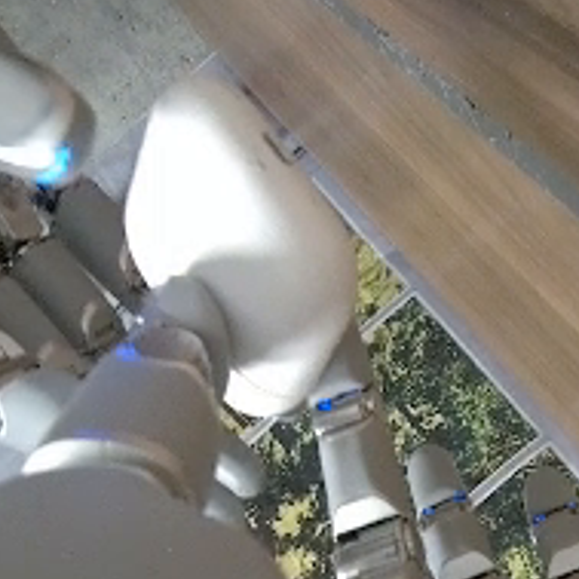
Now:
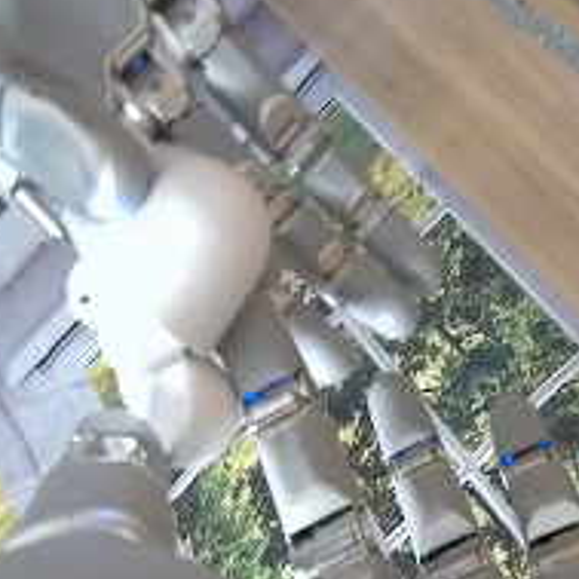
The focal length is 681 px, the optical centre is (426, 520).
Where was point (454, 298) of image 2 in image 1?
[416, 379]
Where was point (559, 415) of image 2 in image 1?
[506, 502]
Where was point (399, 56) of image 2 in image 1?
[369, 148]
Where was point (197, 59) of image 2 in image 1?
moved
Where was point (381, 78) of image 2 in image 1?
[353, 166]
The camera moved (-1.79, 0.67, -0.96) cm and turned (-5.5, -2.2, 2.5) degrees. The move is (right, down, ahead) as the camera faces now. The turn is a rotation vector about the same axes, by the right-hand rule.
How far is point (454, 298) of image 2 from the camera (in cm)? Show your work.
In image 1: (416, 379)
Lens distortion: small, but non-square pixels can throw off triangulation
Depth by eye ≈ 61.1 cm
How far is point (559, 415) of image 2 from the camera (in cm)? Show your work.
In image 1: (506, 502)
Lens distortion: small, but non-square pixels can throw off triangulation
Depth by eye ≈ 55.2 cm
